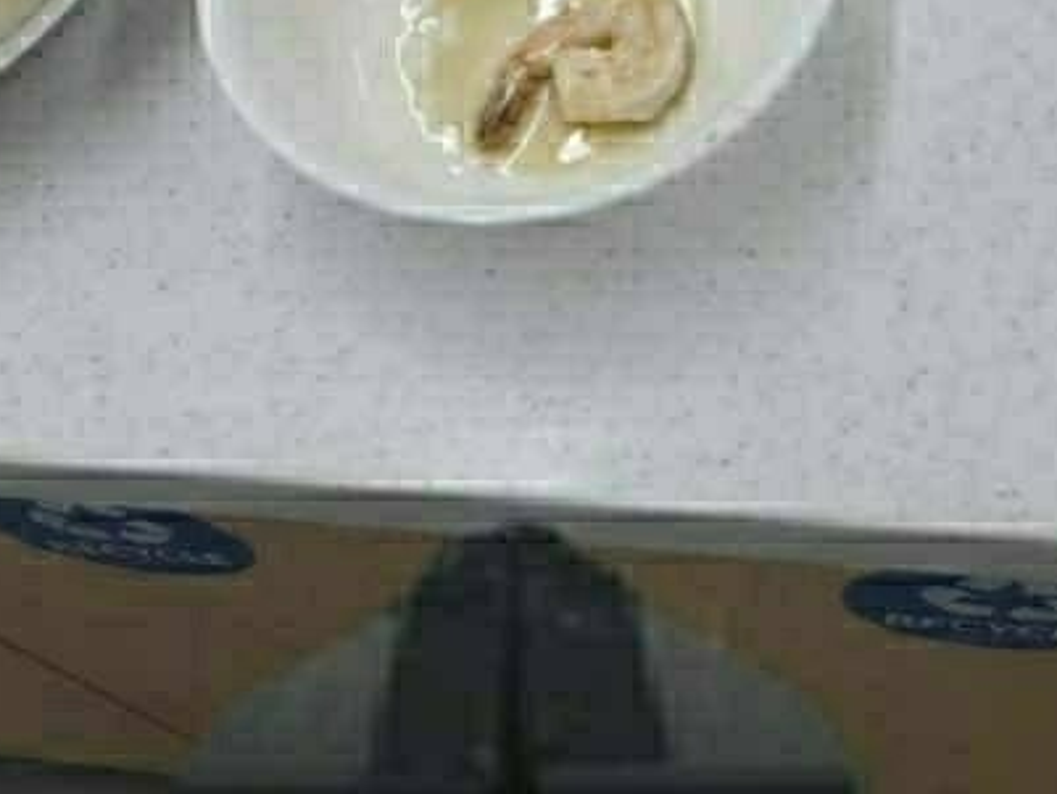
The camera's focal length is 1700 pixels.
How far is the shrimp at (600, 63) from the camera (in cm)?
41.2
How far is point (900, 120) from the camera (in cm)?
40.0
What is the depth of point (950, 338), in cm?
38.7
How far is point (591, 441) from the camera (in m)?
0.395
